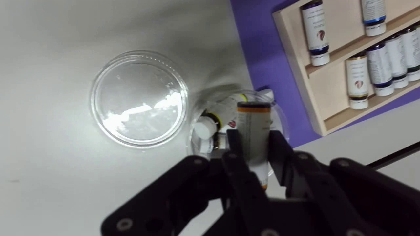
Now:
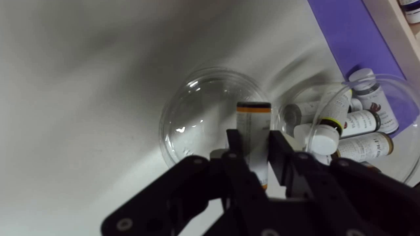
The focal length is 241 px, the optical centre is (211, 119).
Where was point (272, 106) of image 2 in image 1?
[189, 99]
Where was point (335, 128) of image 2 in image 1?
[216, 123]
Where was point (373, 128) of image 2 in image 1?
hidden
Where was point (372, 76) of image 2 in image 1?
[272, 95]
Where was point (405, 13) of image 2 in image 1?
[311, 56]
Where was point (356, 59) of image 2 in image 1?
[267, 81]
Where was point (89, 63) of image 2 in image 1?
[48, 23]
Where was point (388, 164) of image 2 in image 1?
hidden
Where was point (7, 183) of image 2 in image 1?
out of view
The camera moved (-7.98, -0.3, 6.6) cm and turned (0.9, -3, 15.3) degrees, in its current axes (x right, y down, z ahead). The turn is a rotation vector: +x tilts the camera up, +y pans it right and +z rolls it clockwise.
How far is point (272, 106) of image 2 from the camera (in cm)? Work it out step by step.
Same point in image 1: (189, 99)
Lens distortion: small
Corrected for the turn = (189, 99) rotated by (-0.9, 3, -15.3) degrees = (198, 108)
Disparity in x = 198 − 272 = -74 px
Pixels from centre = 198 − 211 = -13 px
Depth = (focal length × move right − pixels from centre × move ahead) / disparity = (241 × (-7.98) − (-13) × 6.6) / (-74) = (-1923.18 − (-85.8)) / (-74) = -1837.38 / (-74) = 24.8 cm
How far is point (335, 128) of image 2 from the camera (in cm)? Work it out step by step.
Same point in image 1: (216, 123)
Lens distortion: small
Corrected for the turn = (216, 123) rotated by (-0.9, 3, -15.3) degrees = (230, 124)
Disparity in x = 230 − 335 = -105 px
Pixels from centre = 230 − 211 = 19 px
Depth = (focal length × move right − pixels from centre × move ahead) / disparity = (241 × (-7.98) − 19 × 6.6) / (-105) = (-1923.18 − 125.4) / (-105) = -2048.58 / (-105) = 19.5 cm
